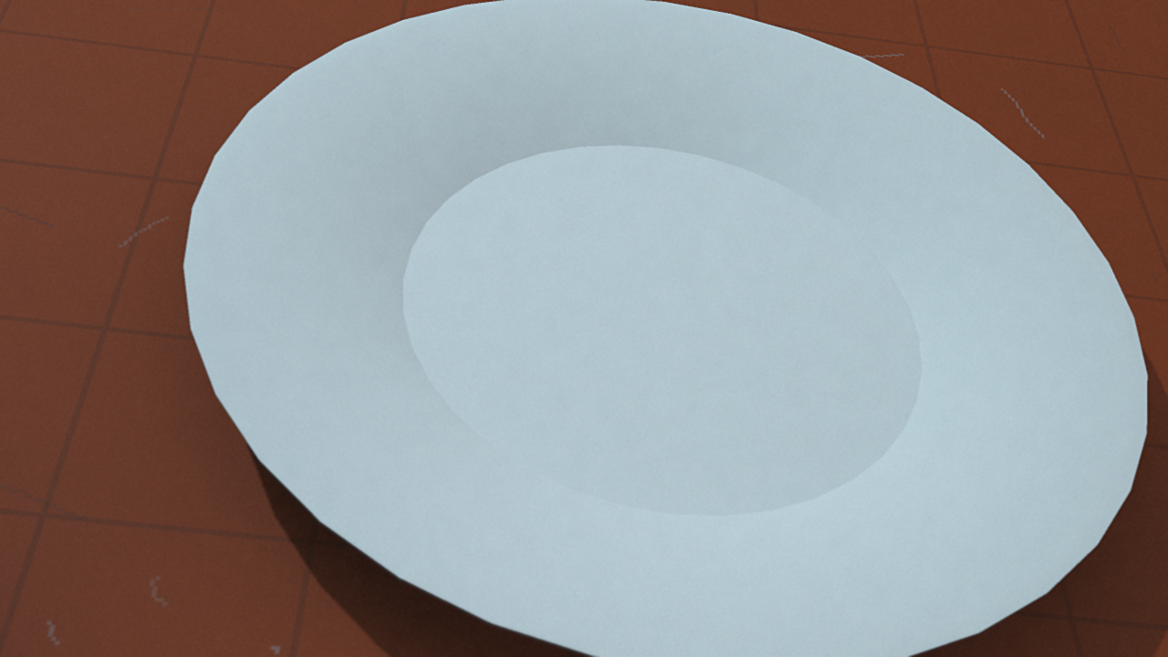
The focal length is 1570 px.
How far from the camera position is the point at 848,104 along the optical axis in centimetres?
31.3

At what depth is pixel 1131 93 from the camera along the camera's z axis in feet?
1.163

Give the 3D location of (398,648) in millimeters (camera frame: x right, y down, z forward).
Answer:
(-26, 45, 222)

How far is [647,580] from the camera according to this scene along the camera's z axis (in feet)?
0.729

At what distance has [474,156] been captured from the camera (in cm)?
29.4

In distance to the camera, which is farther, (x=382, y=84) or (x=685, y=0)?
(x=685, y=0)

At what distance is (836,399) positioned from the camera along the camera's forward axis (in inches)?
10.43

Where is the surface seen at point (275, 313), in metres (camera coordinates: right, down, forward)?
(-0.049, -0.002, 0.248)

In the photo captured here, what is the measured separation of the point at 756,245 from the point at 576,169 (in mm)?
38

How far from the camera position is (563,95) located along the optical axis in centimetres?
30.7

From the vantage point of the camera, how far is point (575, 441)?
9.82 inches

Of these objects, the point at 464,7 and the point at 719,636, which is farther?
the point at 464,7

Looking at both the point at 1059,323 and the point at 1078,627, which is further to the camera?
the point at 1059,323

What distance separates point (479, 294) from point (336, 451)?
0.167 feet

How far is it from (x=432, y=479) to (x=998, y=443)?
92mm

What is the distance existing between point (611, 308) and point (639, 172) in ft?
0.128

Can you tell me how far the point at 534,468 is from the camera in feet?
0.801
